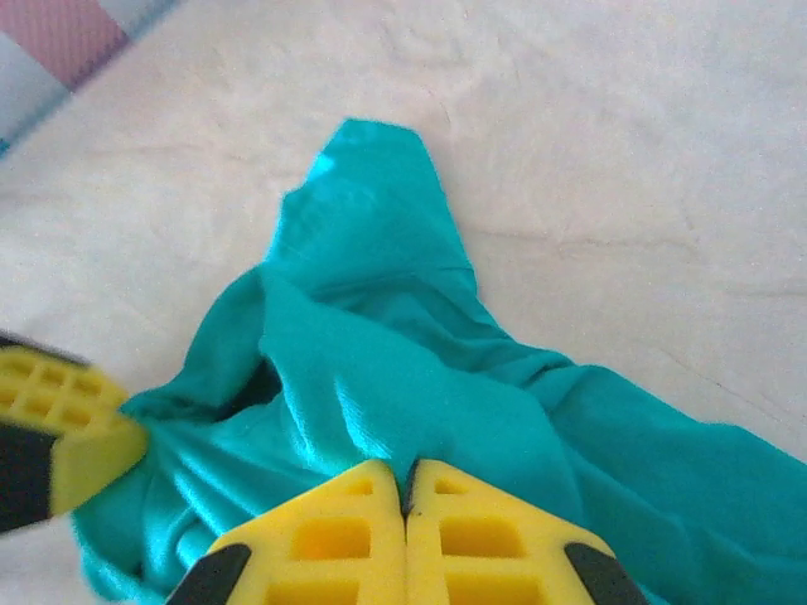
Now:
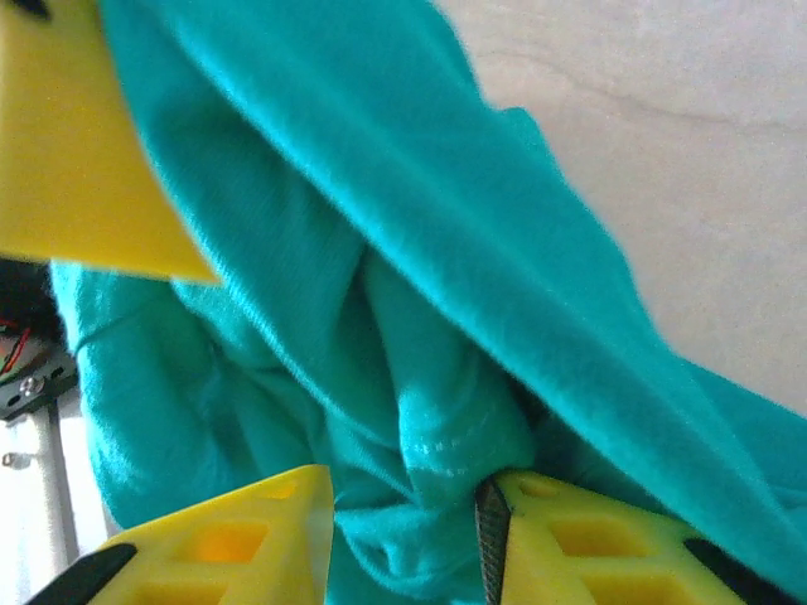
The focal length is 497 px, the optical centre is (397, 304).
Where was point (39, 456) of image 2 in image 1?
out of view
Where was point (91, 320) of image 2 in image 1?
moved
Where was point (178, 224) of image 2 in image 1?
moved
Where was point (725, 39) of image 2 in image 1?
[533, 138]
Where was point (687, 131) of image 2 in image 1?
[506, 254]
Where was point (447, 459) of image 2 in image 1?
moved
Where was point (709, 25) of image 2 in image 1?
[516, 122]
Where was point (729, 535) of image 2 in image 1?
moved
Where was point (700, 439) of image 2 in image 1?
moved
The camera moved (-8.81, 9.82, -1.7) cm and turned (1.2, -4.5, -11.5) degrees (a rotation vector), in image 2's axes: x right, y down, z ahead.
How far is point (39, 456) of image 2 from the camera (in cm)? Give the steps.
In image 1: out of view, so can't triangulate
Depth by eye ≈ 32.2 cm
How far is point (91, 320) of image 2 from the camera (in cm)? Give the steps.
In image 1: it moved, so can't triangulate
Depth by eye ≈ 8.9 cm
